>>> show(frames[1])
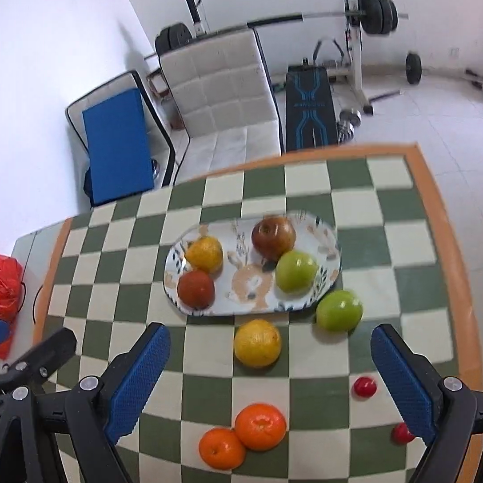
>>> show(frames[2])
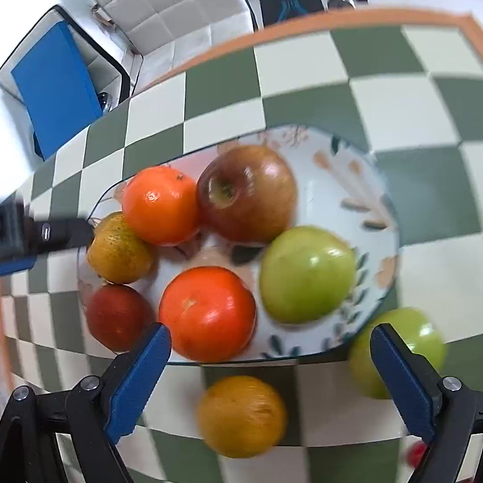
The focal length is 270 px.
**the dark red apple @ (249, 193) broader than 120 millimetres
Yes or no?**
no

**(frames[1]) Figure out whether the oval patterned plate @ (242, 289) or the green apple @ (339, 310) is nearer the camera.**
the green apple

